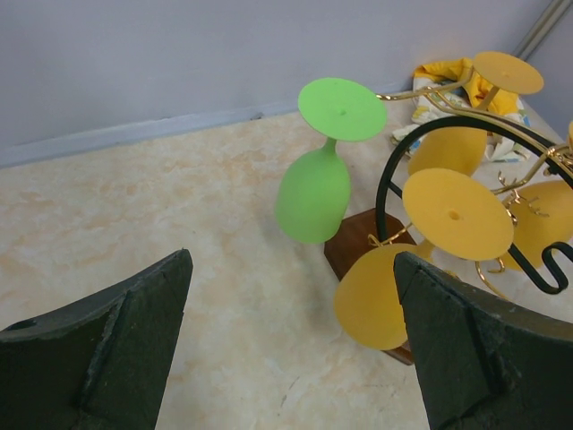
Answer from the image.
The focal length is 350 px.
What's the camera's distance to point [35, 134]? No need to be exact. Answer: 52 centimeters
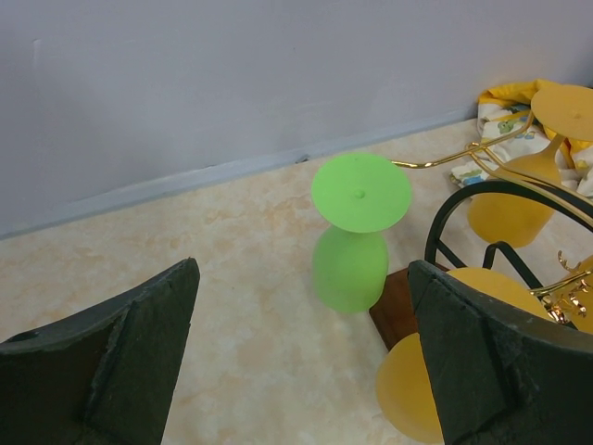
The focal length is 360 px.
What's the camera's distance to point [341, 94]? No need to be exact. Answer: 57 centimeters
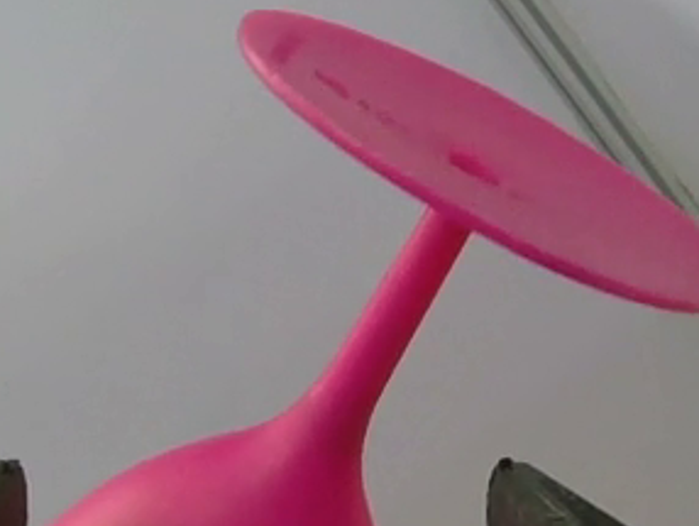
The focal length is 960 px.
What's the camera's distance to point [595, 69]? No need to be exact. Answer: 92 centimeters
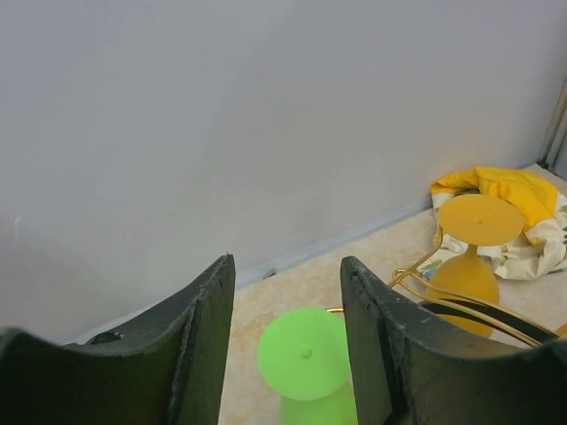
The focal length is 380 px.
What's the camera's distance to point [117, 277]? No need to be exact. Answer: 60 centimeters
